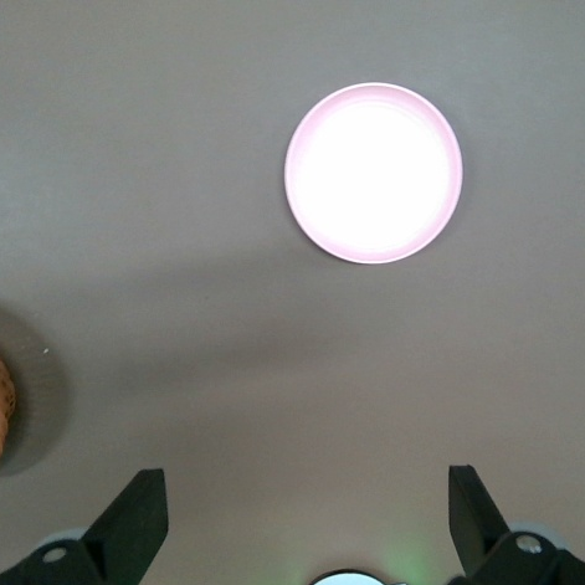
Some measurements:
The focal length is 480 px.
Do you know how wide the pale pink plate at <374, 172> is in centimetres? Spell it out. Twenty centimetres.
How far is the pale pink plate at <374, 172> from me, looking through this camera in centimetres? Spell it out. Fifty-five centimetres.
